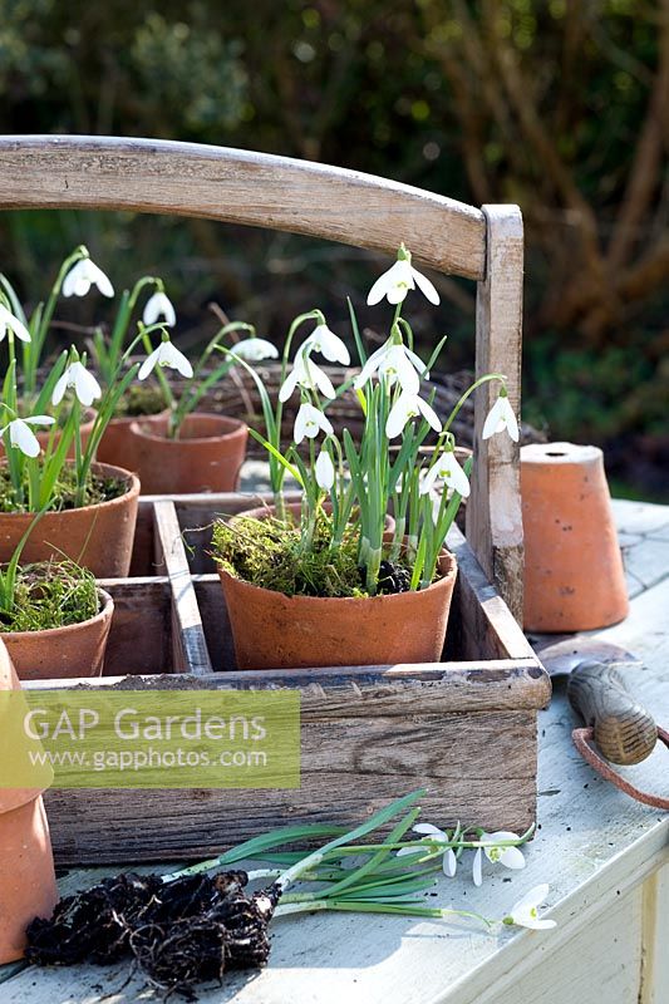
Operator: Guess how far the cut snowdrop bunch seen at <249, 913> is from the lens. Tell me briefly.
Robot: It's about 0.779 m away.
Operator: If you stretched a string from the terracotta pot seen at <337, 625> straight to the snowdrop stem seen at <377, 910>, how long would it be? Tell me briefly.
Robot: Looks like 0.127 m.
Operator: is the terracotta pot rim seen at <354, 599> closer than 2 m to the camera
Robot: yes
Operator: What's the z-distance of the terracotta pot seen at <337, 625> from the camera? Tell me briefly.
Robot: 0.864 m or so.
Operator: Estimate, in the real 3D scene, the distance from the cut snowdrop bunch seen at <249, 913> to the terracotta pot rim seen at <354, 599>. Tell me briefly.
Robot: Best guess: 0.153 m.
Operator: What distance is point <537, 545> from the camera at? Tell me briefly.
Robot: About 1.096 m from the camera.
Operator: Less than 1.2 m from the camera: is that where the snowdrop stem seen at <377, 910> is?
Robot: yes
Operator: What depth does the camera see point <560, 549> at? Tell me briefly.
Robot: Its depth is about 1.096 m.
